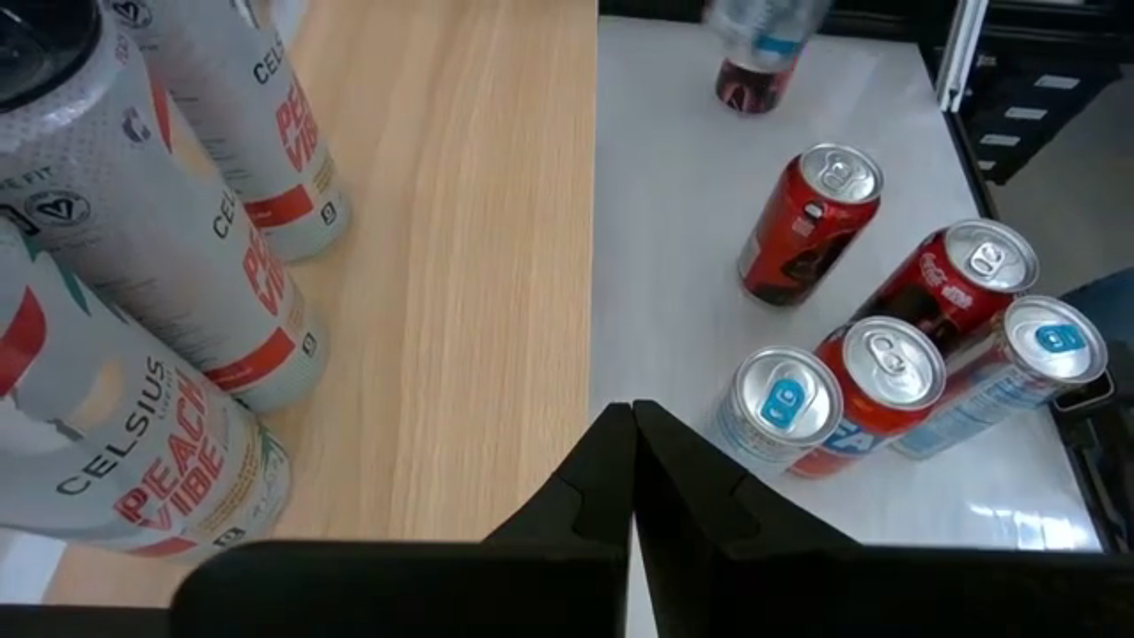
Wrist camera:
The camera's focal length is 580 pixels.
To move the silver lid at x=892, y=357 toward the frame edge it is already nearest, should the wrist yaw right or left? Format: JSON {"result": "left"}
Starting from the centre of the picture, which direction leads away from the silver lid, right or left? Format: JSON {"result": "left"}
